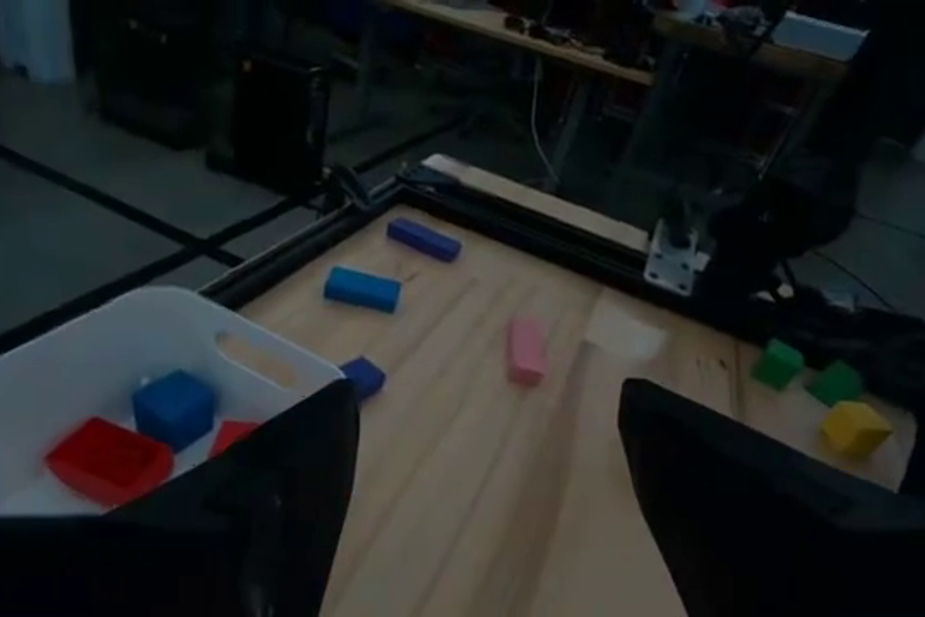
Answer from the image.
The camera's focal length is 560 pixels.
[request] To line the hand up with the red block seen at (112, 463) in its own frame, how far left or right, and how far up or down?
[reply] left 179 mm; down 111 mm
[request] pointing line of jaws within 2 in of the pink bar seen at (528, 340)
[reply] no
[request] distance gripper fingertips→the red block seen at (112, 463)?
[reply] 252 mm
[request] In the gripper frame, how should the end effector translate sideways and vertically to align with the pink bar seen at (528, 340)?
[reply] right 57 mm; down 123 mm
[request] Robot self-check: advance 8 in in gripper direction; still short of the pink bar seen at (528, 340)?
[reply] yes
